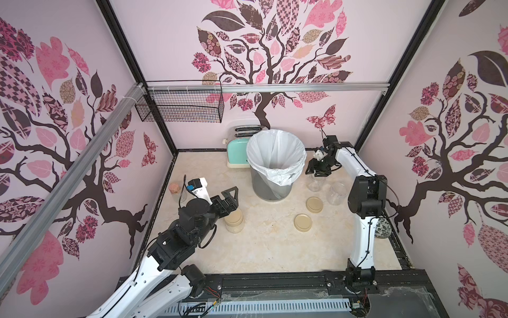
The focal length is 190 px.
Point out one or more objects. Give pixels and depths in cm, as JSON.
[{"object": "tan jar lid loose", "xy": [314, 204], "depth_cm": 98.3}, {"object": "black base rail", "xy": [414, 292], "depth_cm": 74.0}, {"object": "mint green toaster", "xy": [236, 141], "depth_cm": 102.2}, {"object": "white trash bag liner", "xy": [281, 156], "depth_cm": 98.9}]
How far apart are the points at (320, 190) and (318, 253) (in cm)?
33.2
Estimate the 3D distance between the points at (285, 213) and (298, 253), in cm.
19.2
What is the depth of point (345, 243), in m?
0.858
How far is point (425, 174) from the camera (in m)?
0.781
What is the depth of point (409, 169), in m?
0.850
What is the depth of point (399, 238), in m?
0.929
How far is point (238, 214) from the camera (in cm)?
84.4
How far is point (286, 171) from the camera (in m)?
0.768
